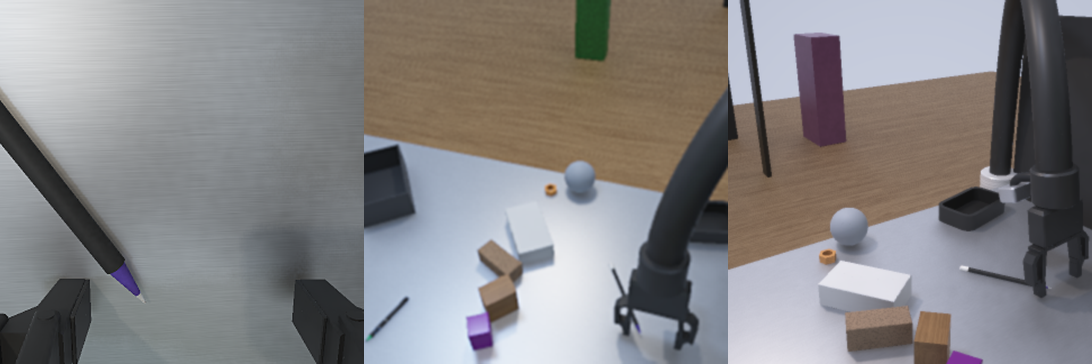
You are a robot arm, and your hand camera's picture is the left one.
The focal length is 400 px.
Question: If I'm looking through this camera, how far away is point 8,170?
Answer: 11.7 centimeters

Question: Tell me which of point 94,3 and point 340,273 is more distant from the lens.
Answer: point 340,273

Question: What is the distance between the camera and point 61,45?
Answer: 10.8 centimeters

